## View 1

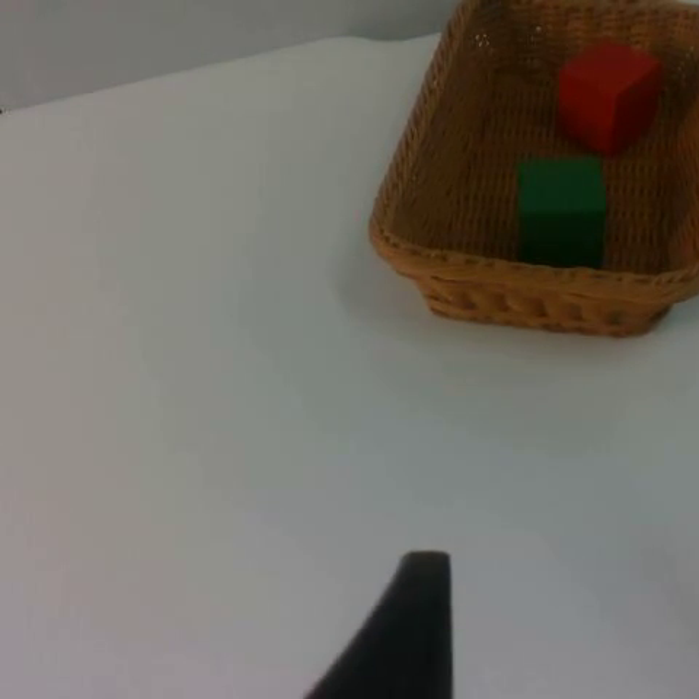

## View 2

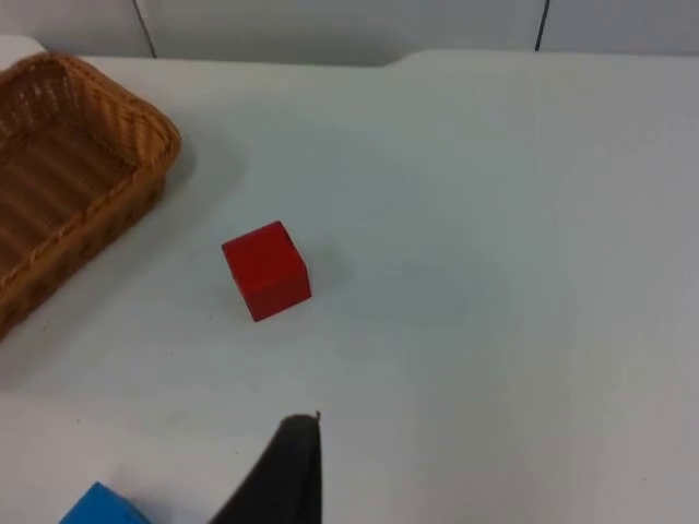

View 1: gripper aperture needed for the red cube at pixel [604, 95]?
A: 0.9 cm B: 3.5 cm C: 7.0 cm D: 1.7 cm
C
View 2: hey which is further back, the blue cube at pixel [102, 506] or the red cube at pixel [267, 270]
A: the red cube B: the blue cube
A
